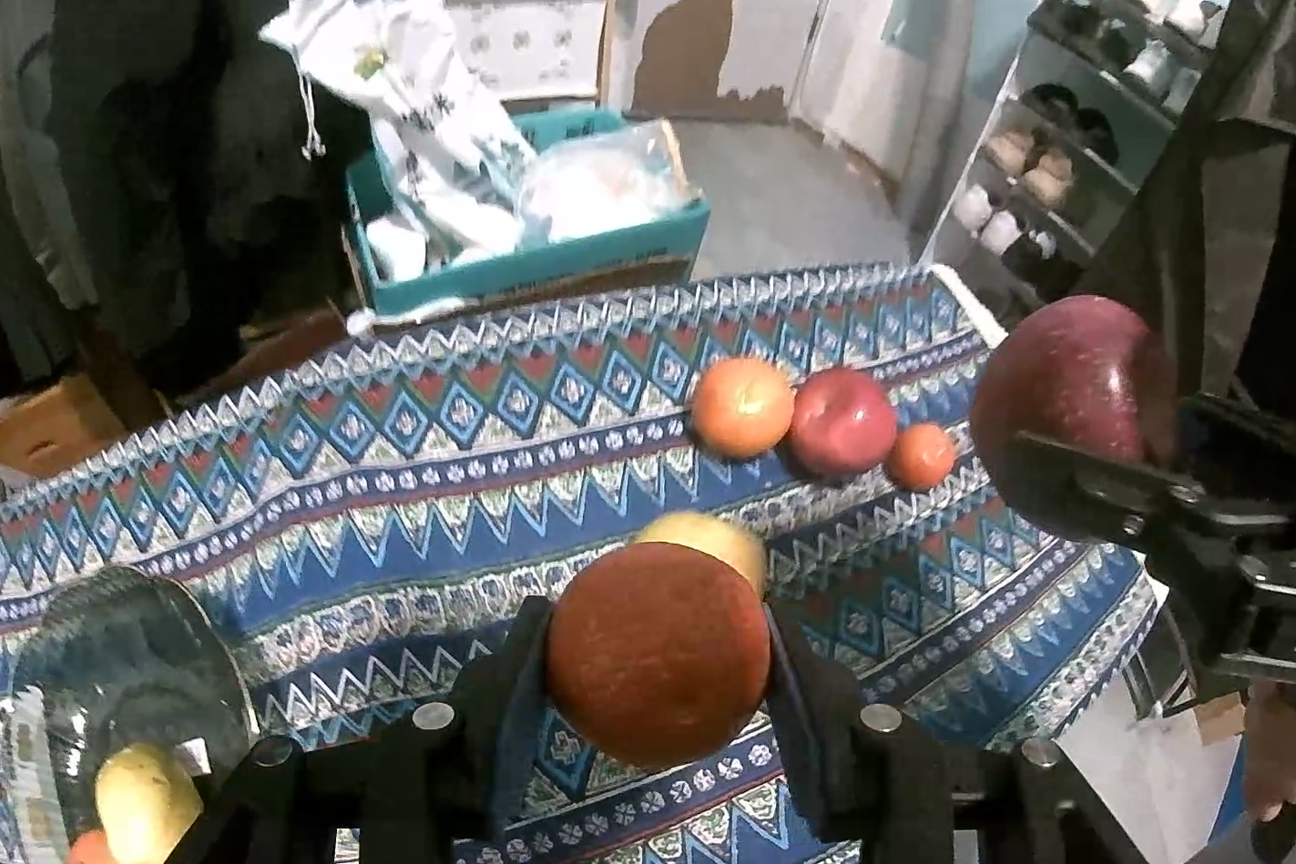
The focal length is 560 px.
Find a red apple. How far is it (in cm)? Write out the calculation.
Pixel: (846, 429)
Edges: (834, 477), (854, 369)
Span in the image = √((854 - 834)² + (477 - 369)²) = 110 px
Actual span ≈ 6.9 cm
Depth = focal length × actual span / span in the image = 560 × 6.9 / 110 = 35.1 cm
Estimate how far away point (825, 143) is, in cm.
155.6
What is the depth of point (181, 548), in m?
0.255
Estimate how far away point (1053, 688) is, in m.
0.266
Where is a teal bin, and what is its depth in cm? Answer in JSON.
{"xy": [522, 272], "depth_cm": 47.3}
